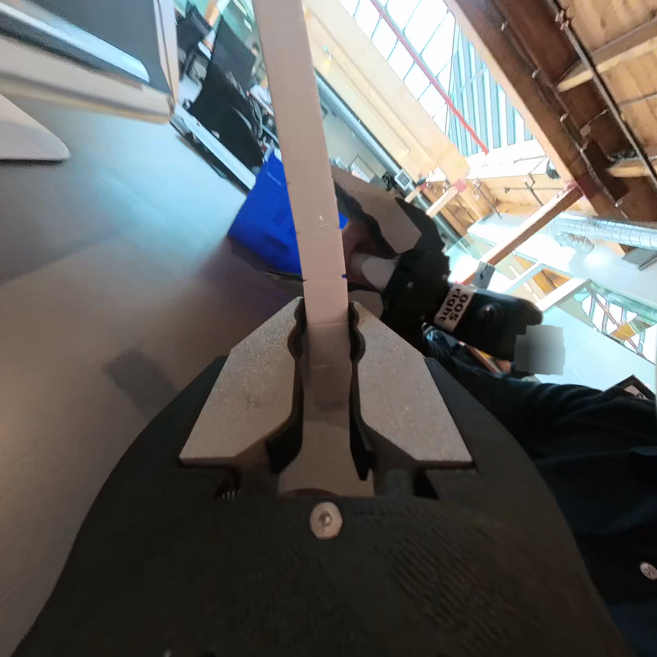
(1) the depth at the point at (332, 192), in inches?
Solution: 4.6 inches
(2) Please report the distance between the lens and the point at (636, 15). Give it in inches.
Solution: 93.7 inches
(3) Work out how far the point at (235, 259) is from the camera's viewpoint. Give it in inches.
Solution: 12.9 inches
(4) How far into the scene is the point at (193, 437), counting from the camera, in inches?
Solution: 2.7 inches
